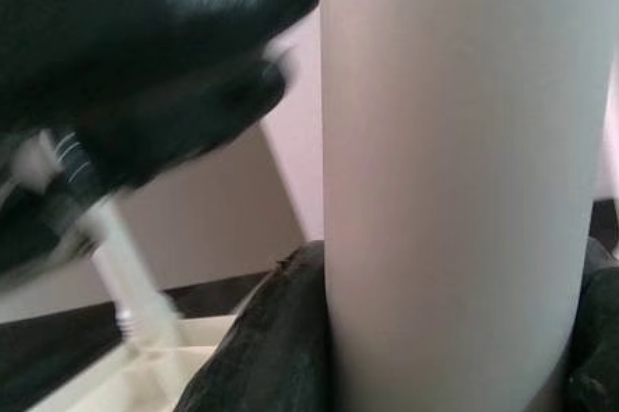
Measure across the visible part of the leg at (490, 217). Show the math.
Real size ≈ 3.2 cm
Endpoints: (326, 217), (588, 217)
Size in pixels = 588 - 326 = 262 px
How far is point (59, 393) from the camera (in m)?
0.45
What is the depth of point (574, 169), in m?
0.06
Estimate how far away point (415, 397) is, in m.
0.07
